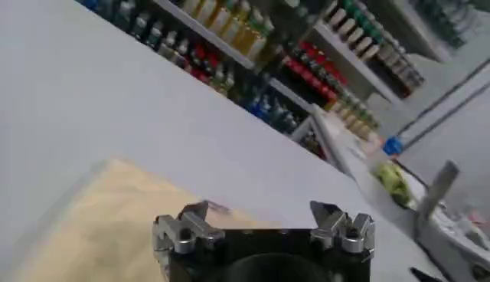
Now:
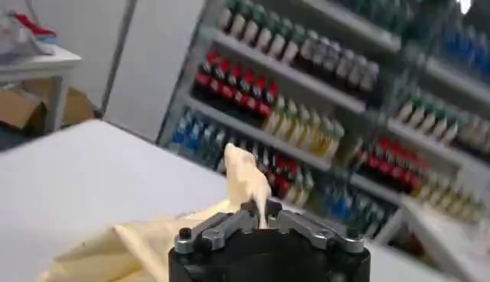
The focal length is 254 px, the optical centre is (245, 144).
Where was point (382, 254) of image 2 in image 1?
[270, 130]
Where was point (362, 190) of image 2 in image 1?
[282, 99]
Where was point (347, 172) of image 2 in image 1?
[268, 72]
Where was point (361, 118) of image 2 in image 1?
[291, 12]
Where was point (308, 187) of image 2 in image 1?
[228, 84]
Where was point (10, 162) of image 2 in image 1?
out of view
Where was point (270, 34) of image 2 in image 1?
out of view
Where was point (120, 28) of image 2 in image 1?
out of view
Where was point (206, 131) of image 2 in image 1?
out of view
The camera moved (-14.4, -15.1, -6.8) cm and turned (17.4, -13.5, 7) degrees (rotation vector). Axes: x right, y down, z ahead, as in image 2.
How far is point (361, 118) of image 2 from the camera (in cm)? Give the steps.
Match in image 1: (291, 12)
Lens distortion: small
Without the rotation = (291, 12) rotated by (-17.4, 13.5, -7) degrees = (337, 86)
Parallax in y = 86 − 118 = -32 px
Pixels from centre = 86 − 144 = -58 px
Depth = (focal length × move down − pixels from centre × move ahead) / parallax = (254 × (-15.1) − (-58) × (-6.8)) / (-32) = (-3835.4 − 394.4) / (-32) = -4229.8 / (-32) = 132.2 cm
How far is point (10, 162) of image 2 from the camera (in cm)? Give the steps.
Match in image 1: out of view, so can't triangulate
Estimated depth ≈ 38.6 cm
